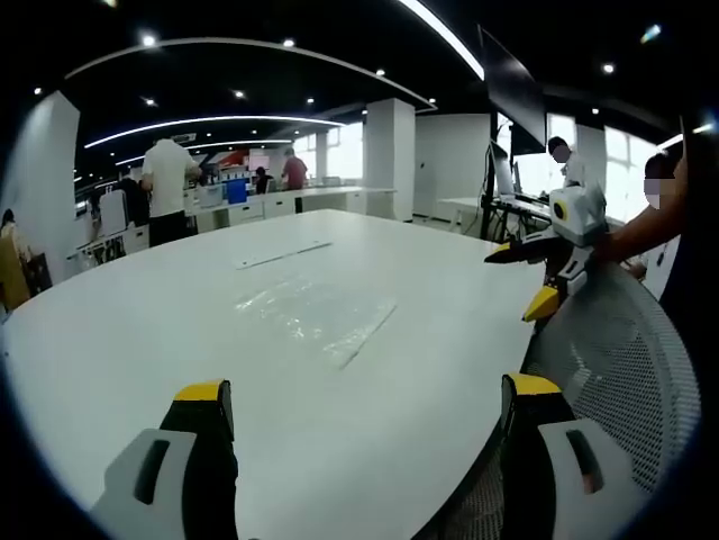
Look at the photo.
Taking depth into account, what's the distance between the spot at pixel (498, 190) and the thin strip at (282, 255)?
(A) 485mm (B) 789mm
B
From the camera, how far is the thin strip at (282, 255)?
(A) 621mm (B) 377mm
A
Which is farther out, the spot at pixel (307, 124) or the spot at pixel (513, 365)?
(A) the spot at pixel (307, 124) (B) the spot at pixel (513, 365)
A
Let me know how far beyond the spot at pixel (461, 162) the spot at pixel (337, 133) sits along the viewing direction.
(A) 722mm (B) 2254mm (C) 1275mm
C
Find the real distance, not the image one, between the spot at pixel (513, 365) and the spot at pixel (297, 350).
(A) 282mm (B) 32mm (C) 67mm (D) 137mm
A
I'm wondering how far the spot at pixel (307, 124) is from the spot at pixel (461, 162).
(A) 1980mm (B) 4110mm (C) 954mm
B
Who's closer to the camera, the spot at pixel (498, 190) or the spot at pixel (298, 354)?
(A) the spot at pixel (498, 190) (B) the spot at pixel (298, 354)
B
